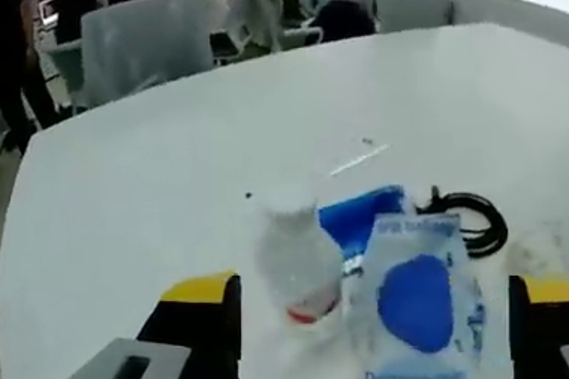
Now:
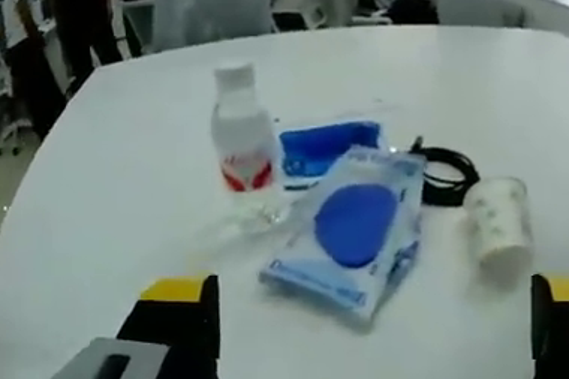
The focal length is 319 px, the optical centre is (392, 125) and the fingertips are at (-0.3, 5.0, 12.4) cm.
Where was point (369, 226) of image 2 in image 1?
[433, 302]
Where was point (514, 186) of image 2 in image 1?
[553, 230]
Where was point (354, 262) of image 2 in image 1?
[436, 345]
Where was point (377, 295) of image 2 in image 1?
[473, 369]
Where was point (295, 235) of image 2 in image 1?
[371, 337]
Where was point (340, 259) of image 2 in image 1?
[422, 346]
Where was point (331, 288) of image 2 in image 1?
out of view
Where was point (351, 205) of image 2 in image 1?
[406, 285]
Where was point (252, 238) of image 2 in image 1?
[319, 349]
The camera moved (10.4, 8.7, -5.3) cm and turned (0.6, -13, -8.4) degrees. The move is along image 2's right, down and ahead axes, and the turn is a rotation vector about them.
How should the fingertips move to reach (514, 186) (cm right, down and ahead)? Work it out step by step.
Match in image 1: (553, 230)
Lens distortion: too large to triangulate
Estimated depth: about 31.0 cm
Right of the camera: about 12.7 cm
Down from the camera: about 6.3 cm
Offset = (right, down, depth) - fingertips = (12.7, 6.3, 31.0) - (-0.3, 5.0, 12.4) = (13.0, 1.3, 18.6) cm
Between the fingers? no
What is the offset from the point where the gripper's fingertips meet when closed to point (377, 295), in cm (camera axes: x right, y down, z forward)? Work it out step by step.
Match in image 1: (473, 369)
Lens distortion: too large to triangulate
Estimated depth: about 26.0 cm
Right of the camera: about -1.4 cm
Down from the camera: about 15.3 cm
Offset = (right, down, depth) - fingertips = (-1.4, 15.3, 26.0) - (-0.3, 5.0, 12.4) = (-1.1, 10.3, 13.6) cm
Between the fingers? no
